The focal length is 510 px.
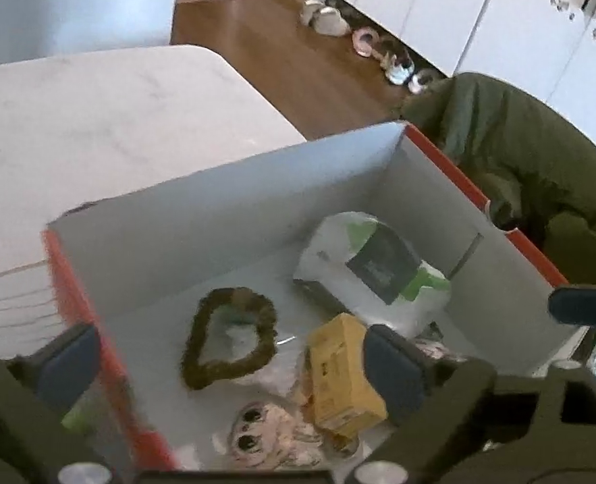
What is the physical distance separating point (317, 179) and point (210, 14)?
2.10m

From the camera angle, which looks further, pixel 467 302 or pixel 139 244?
pixel 467 302

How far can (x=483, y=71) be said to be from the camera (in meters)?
1.76

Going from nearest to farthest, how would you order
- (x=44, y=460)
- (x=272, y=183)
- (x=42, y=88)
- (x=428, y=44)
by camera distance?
(x=44, y=460) → (x=272, y=183) → (x=42, y=88) → (x=428, y=44)

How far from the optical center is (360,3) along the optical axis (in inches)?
83.35

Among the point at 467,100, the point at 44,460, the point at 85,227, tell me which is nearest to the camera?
the point at 44,460

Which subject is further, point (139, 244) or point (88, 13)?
point (88, 13)

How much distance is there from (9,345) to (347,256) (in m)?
0.23

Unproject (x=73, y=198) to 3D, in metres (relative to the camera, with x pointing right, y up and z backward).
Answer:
(-0.173, 0.033, -0.364)

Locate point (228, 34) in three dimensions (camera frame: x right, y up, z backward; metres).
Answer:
(-0.287, 0.897, -2.052)

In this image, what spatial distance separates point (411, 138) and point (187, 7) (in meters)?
2.13

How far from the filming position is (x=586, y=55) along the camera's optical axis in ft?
4.62

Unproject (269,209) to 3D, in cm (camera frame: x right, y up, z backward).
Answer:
(-1.9, 2.2, -33.7)

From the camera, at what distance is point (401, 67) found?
6.730 feet

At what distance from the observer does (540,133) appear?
0.64 m

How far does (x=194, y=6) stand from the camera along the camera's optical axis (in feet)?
7.08

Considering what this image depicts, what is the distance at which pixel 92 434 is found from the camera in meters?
0.25

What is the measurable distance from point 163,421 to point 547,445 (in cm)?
25.1

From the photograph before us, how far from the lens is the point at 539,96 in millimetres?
1611

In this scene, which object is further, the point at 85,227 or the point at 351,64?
the point at 351,64

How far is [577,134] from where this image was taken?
0.62 meters

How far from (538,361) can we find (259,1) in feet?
7.95

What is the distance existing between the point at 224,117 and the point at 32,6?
2.748 ft
